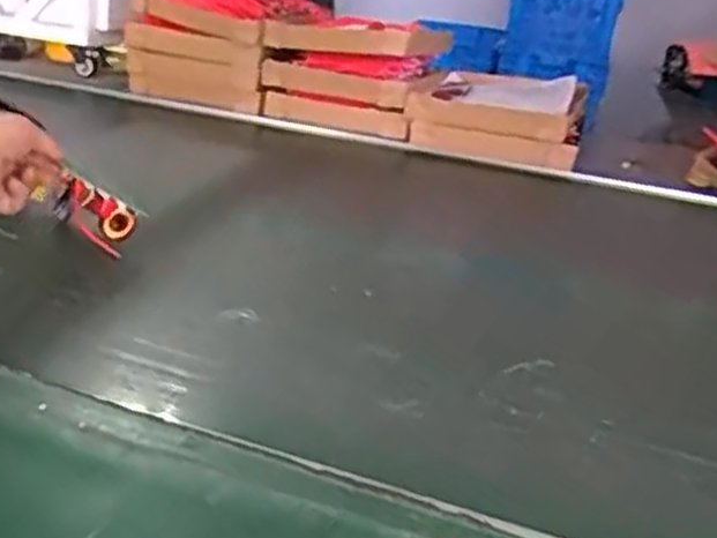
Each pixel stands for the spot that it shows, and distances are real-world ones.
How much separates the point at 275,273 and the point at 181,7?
0.488 m

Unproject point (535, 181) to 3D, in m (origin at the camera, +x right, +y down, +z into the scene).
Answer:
(0.245, -0.123, 1.286)

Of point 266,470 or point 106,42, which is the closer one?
point 266,470

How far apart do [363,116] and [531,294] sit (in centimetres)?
38.9

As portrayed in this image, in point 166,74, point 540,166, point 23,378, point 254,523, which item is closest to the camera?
point 254,523

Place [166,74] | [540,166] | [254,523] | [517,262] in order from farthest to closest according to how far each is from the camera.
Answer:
[166,74] > [540,166] > [517,262] > [254,523]

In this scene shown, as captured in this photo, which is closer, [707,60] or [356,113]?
[356,113]

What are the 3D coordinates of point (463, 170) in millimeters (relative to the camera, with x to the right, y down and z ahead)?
(149, -142, 1302)

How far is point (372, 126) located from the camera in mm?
1327

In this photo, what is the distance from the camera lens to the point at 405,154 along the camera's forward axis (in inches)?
52.36

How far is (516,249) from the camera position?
3.768 feet

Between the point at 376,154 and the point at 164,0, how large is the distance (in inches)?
16.68

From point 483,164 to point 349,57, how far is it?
0.821ft

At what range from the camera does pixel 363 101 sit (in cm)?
131.8

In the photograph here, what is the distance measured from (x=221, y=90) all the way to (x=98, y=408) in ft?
2.961

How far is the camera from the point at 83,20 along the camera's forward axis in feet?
4.762

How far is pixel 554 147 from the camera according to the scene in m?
1.251

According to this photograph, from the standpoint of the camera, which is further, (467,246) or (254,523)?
(467,246)

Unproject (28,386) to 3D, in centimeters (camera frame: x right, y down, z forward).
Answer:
(-22.0, 7.8, 57.3)

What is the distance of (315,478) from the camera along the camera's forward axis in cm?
52.6

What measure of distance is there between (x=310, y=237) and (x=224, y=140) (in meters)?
0.269

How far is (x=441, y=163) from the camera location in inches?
51.49

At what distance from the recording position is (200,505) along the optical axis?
0.484 meters
